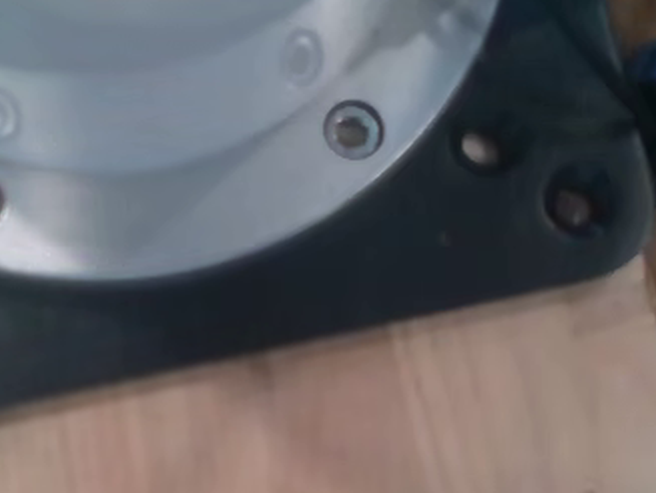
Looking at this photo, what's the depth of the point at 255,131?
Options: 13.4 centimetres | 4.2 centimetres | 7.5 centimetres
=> 13.4 centimetres
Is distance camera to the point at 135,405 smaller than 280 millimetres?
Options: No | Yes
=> Yes
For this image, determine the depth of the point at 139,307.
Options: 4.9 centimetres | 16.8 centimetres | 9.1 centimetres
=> 16.8 centimetres
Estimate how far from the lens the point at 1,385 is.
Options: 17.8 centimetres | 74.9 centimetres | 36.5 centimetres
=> 17.8 centimetres
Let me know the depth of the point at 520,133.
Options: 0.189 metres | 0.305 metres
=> 0.189 metres
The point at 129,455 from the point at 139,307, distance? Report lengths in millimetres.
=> 27 millimetres
